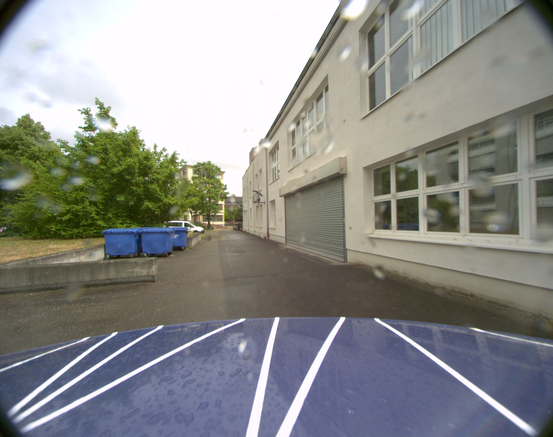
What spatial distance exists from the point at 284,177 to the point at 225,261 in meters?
6.99

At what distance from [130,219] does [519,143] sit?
18825mm

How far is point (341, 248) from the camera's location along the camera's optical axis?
7.02m

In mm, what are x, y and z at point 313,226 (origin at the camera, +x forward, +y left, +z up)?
(9171, -1686, -299)

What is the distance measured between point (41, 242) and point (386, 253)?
16.4 metres

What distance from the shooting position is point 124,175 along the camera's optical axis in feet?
36.4

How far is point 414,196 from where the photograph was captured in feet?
15.6

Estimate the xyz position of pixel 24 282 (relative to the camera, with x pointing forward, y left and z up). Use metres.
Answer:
(3.93, 5.11, -1.26)

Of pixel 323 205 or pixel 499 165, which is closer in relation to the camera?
pixel 499 165

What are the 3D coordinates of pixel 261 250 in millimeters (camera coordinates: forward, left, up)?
(11553, 941, -1764)

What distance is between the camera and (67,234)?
410 inches

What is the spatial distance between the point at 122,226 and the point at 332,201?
12.8 meters

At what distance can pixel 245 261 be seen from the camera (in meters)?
8.52

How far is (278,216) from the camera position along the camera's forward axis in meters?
14.4

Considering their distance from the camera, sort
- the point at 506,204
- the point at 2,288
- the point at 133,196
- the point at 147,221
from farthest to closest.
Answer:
1. the point at 147,221
2. the point at 133,196
3. the point at 506,204
4. the point at 2,288

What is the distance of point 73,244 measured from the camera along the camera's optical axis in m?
9.55

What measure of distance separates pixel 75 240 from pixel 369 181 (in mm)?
15029

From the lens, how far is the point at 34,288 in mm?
3958

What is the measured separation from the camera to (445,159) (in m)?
4.38

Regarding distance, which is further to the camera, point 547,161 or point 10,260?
point 10,260

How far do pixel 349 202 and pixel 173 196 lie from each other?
13332 millimetres

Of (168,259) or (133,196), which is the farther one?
(133,196)

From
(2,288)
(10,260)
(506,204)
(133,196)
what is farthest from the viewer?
(133,196)
